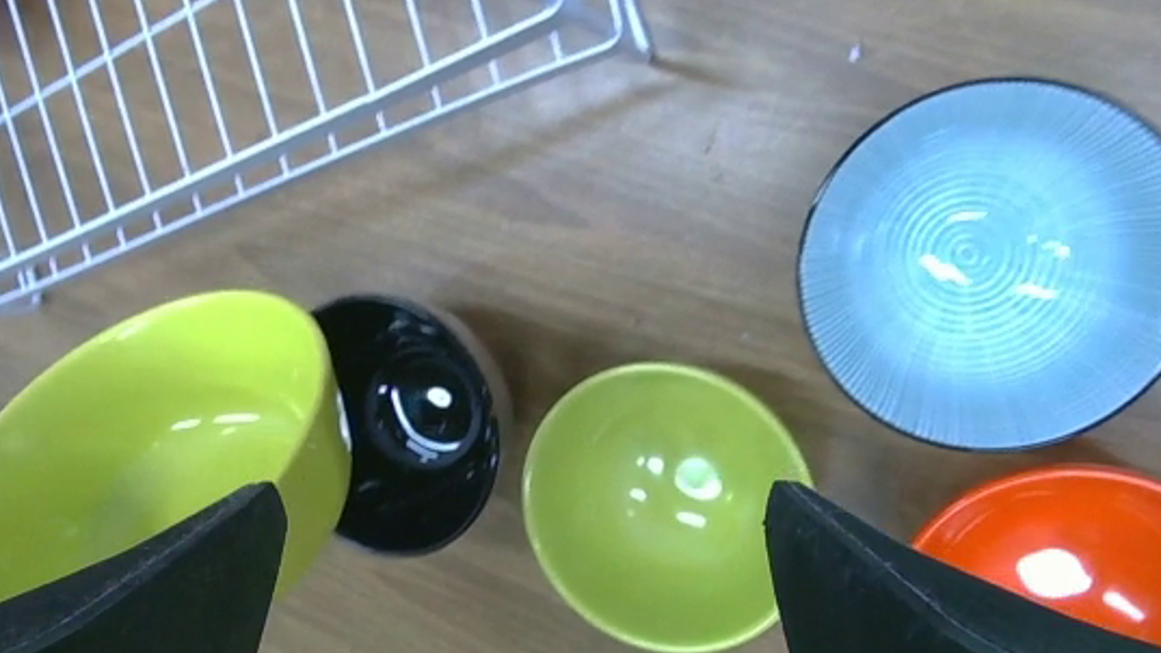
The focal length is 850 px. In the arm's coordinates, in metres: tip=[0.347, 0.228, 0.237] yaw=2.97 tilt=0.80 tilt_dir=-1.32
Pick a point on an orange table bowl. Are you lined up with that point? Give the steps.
Orange table bowl: at (1114, 548)
Spot straight below the gripper: (718, 378)
Offset right in the picture ~ 0.130 m
Offset up in the picture ~ -0.058 m
Picture right, in the arm's axes = (cos(yaw), sin(yaw)) = (cos(2.97), sin(2.97)) = (-0.985, 0.171)
Picture up, in the arm's axes = (-sin(yaw), cos(yaw)) = (-0.171, -0.985)
Move = offset right * picture right + offset up * picture up = 0.130 * (-0.985, 0.171) + (-0.058) * (-0.171, -0.985) = (-0.118, 0.079) m
Goal = tip + move = (0.347, 0.228) + (-0.118, 0.079) = (0.229, 0.307) m
Length of the move = sqrt((-0.118)**2 + 0.079**2) = 0.142 m
Lined up (within 0.02 m)? 0.142 >= 0.02, so no
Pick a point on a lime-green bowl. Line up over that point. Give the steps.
Lime-green bowl: at (658, 461)
Spot straight below the gripper: (718, 378)
Offset right in the picture ~ -0.033 m
Offset up in the picture ~ -0.040 m
Picture right, in the arm's axes = (cos(yaw), sin(yaw)) = (cos(2.97), sin(2.97)) = (-0.985, 0.171)
Picture up, in the arm's axes = (-sin(yaw), cos(yaw)) = (-0.171, -0.985)
Move = offset right * picture right + offset up * picture up = -0.033 * (-0.985, 0.171) + (-0.040) * (-0.171, -0.985) = (0.039, 0.034) m
Goal = tip + move = (0.347, 0.228) + (0.039, 0.034) = (0.386, 0.262) m
Length of the move = sqrt(0.039**2 + 0.034**2) = 0.052 m
Already lined up (within 0.02 m)? 0.052 >= 0.02, so no
